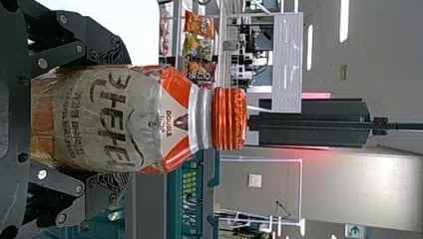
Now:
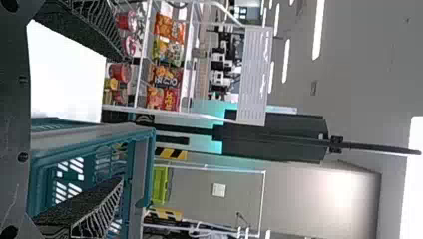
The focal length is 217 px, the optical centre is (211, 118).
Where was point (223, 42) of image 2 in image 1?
[242, 35]
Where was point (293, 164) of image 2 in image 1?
[332, 151]
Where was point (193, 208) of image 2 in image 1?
[230, 199]
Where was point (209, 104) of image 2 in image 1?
hidden
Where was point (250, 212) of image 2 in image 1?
[288, 201]
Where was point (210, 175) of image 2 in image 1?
[245, 166]
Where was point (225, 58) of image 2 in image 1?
[245, 51]
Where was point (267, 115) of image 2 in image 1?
[303, 101]
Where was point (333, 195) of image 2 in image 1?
[376, 181]
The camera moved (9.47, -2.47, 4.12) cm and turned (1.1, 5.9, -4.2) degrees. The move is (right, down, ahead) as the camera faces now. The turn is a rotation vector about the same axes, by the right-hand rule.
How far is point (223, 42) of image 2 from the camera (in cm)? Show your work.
In image 1: (242, 35)
Lens distortion: small
Corrected for the turn = (242, 35) rotated by (-1.1, -5.9, 4.2) degrees = (225, 42)
Shift in x = 225 - 223 = 2 px, too small to triangulate
Depth ~ 907.7 cm
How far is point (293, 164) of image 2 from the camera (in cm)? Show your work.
In image 1: (332, 151)
Lens distortion: small
Corrected for the turn = (332, 151) rotated by (-1.1, -5.9, 4.2) degrees = (302, 161)
Shift in x = 302 - 293 = 9 px, too small to triangulate
Depth ~ 216.7 cm
